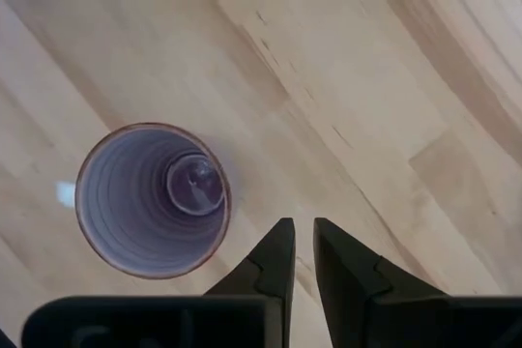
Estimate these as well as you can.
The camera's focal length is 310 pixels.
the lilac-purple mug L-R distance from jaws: Left by 107 mm
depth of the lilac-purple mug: 241 mm
